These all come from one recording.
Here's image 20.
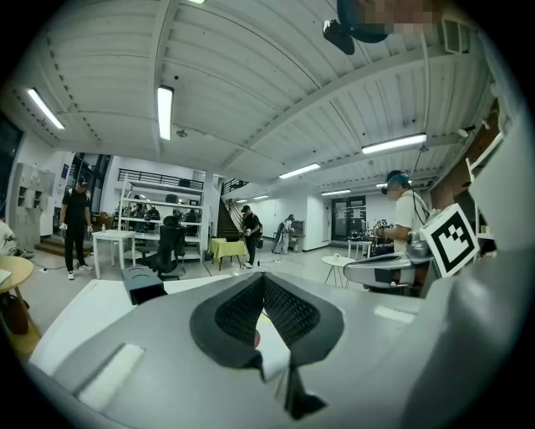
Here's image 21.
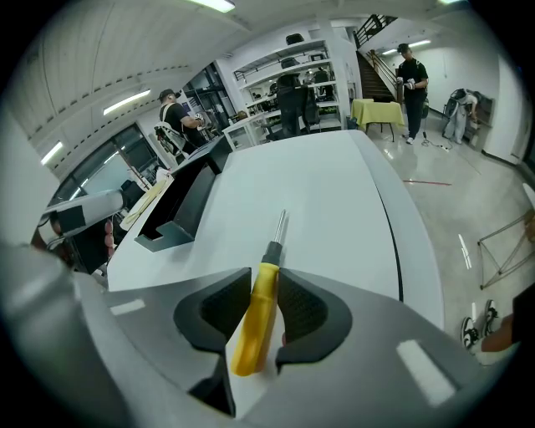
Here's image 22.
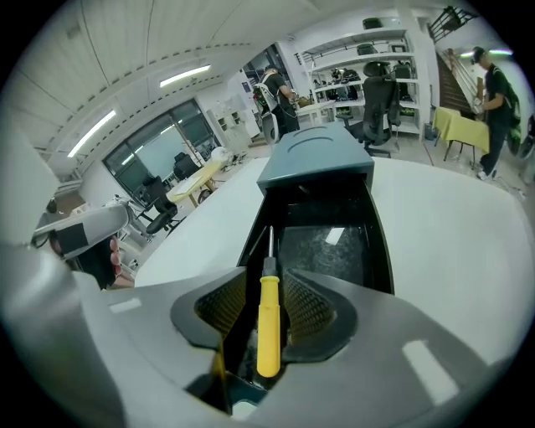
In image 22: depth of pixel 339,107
2.15 m
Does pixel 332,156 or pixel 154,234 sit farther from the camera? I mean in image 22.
pixel 154,234
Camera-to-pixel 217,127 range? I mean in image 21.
5.07 m
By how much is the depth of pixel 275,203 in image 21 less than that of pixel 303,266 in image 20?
3.07 m
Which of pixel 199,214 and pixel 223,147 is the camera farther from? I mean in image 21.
pixel 223,147
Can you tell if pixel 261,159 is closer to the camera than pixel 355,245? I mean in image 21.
no
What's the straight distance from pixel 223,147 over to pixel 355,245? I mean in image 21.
0.48 m
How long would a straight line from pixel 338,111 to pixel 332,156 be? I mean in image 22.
3.52 m
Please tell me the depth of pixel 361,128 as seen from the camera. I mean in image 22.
1.02 m
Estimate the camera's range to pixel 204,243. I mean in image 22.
0.25 m
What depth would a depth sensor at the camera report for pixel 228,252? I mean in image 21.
0.15 m
